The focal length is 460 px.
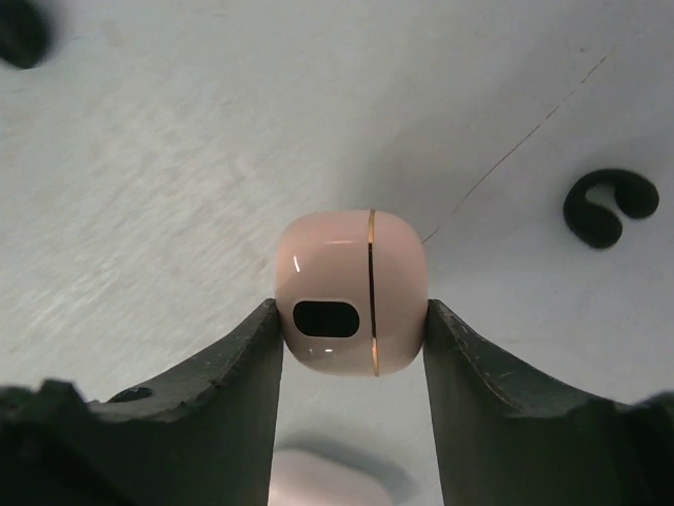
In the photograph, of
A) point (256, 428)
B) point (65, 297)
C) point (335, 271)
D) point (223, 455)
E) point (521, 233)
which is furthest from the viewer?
point (65, 297)

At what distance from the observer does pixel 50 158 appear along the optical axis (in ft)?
0.55

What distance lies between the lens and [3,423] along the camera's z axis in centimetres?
3.5

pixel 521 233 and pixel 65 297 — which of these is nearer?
pixel 521 233

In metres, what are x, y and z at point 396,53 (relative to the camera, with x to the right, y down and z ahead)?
(0.018, -0.060, 0.136)

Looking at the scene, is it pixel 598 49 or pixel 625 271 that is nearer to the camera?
pixel 598 49

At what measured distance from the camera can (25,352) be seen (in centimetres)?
21.2

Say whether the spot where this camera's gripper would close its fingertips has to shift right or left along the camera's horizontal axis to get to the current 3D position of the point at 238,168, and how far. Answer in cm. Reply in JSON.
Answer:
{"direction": "left", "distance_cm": 3.9}

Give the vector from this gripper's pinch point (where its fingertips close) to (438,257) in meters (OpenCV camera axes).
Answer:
(0.031, -0.016, 0.013)

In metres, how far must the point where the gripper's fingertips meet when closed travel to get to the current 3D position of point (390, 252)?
0.04

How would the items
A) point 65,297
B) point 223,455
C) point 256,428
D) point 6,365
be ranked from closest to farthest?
point 223,455, point 256,428, point 65,297, point 6,365

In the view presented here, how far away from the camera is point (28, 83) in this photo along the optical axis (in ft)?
0.51

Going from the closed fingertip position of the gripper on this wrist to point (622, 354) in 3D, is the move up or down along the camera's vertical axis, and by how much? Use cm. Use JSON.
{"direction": "down", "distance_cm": 2.1}

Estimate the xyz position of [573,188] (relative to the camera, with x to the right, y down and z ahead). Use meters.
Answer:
(0.077, -0.021, 0.143)

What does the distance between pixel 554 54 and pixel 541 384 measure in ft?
0.33

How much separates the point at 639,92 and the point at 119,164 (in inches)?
6.78

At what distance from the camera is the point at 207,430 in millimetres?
70

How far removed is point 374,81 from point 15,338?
19.4 centimetres

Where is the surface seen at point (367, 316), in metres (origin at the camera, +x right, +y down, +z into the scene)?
(0.008, 0.018, 0.125)

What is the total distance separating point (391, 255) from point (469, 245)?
0.164 feet

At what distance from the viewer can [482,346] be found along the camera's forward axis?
9.9 centimetres

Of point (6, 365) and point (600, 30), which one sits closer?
point (600, 30)

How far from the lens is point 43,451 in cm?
4.0

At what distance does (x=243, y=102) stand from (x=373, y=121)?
43mm

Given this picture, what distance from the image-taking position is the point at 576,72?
13.1 cm

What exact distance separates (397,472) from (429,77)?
0.575ft

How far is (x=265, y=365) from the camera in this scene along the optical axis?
110 millimetres
